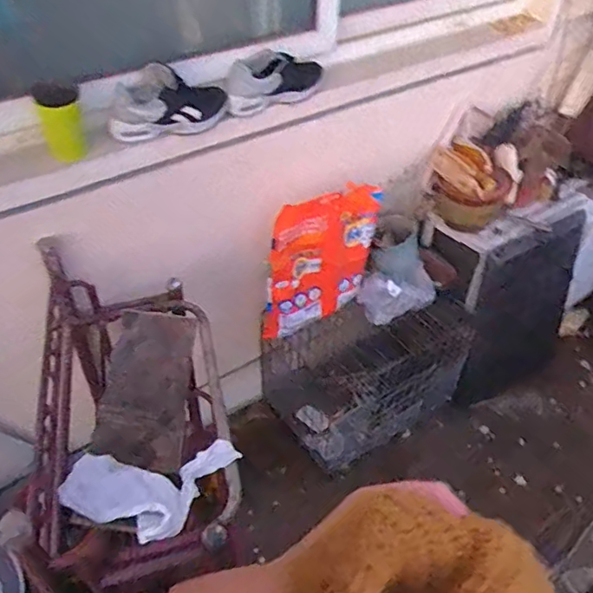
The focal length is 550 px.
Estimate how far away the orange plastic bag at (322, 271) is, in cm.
142.3
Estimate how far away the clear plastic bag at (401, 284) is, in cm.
153.5
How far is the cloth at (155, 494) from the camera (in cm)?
87.4
